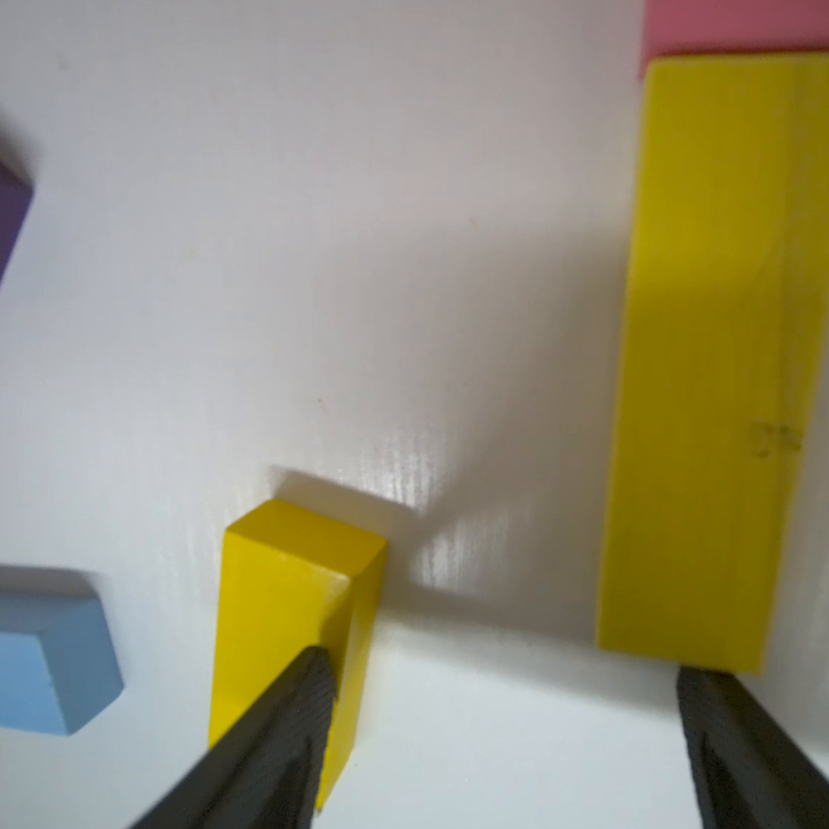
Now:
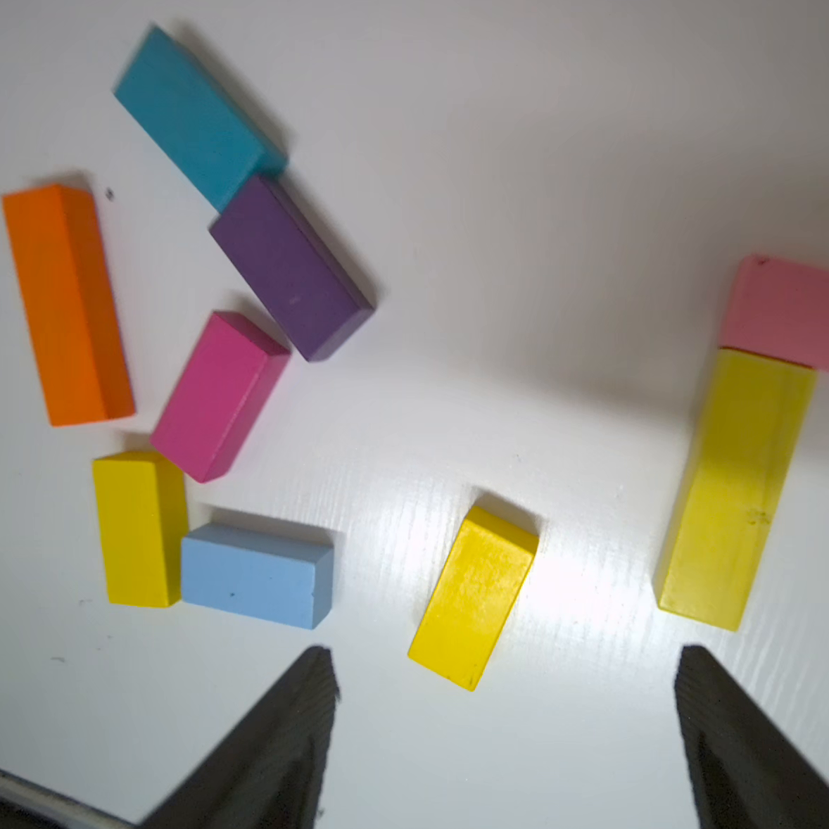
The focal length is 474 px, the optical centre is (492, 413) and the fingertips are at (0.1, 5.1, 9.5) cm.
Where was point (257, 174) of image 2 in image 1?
out of view
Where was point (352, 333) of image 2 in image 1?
[16, 237]
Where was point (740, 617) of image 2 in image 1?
[760, 648]
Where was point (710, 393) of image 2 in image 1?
[639, 176]
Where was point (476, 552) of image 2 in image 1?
[263, 585]
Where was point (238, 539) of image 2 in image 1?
out of view
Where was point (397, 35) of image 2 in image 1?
out of view
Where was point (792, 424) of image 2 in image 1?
[824, 200]
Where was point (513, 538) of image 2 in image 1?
[318, 551]
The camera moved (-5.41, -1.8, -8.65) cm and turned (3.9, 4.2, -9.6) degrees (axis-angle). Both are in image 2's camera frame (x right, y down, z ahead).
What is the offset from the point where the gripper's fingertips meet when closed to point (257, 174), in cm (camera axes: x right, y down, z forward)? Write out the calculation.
In image 1: out of view, so can't triangulate
Estimated depth ≈ 17.9 cm
Right of the camera ≈ -8.9 cm
Down from the camera ≈ -8.5 cm
From the fingertips = (right, down, depth) − fingertips = (-8.9, -8.5, 17.9) − (0.1, 5.1, 9.5) = (-9.0, -13.6, 8.4) cm
If I closed now, would that point be between the fingertips? no
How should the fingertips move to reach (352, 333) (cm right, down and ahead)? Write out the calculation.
In image 1: (16, 237)
Lens distortion: small
With the camera's turn undone = (16, 237) rotated by (-3.9, -4.2, 9.6) degrees = (-7, 178)
Shift in x = -7 − 352 = -359 px
Pixels from centre = -7 − 492 = -499 px
Depth = (focal length × move right − pixels from centre × move ahead) ÷ shift = (474 × (-5.41) − (-499) × (-8.65)) ÷ (-359) = (-2564.34 − 4316.35) ÷ (-359) = -6880.69 ÷ (-359) = 19.2 cm
Right of the camera ≈ -5.7 cm
Down from the camera ≈ -3.0 cm
From the fingertips = (right, down, depth) − fingertips = (-5.7, -3.0, 19.2) − (0.1, 5.1, 9.5) = (-5.8, -8.1, 9.7) cm
If I closed now, would that point be between the fingertips? no
